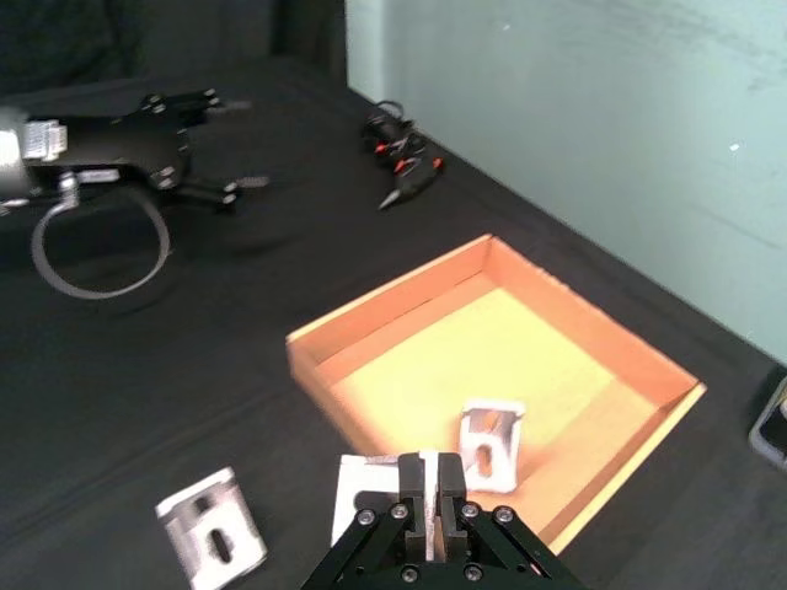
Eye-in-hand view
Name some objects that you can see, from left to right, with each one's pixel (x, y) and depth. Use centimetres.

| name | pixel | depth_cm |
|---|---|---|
| black device | [46, 160] | 30.8 |
| black device | [394, 139] | 54.2 |
| orange wooden tray | [396, 368] | 36.1 |
| black device | [478, 550] | 11.3 |

